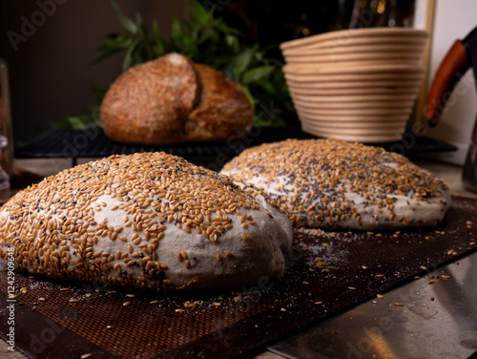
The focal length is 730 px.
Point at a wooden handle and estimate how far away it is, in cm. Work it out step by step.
Position in the image: (446, 80)
Edge pixels: (429, 123), (462, 44)
Size in pixels = √((462 − 429)² + (123 − 44)²) = 86 px
Physical size ≈ 10.1 cm
Distance = focal length × physical size / size in pixels = 730 × 10.1 / 86 = 85.7 cm
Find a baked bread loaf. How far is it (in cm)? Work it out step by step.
Position in the image: (342, 185)
Edge pixels: (225, 164), (448, 204)
Size in pixels = √((448 − 225)² + (204 − 164)²) = 227 px
Physical size ≈ 23.0 cm
Distance = focal length × physical size / size in pixels = 730 × 23.0 / 227 = 74.0 cm
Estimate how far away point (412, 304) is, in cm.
58.2
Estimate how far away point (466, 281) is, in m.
0.62
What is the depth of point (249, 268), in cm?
59.7
